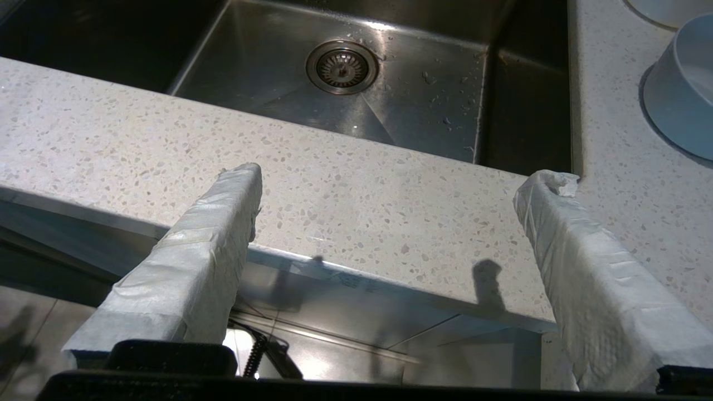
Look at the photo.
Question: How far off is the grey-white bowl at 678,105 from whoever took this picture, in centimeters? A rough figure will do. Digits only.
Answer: 26

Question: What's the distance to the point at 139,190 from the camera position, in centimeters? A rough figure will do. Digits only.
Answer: 23

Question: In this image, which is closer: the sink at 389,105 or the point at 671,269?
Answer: point at 671,269

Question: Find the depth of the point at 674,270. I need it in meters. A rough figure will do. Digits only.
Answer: 0.23

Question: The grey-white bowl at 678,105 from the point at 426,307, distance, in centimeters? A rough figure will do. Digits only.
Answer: 23

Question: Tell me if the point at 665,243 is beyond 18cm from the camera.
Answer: Yes.

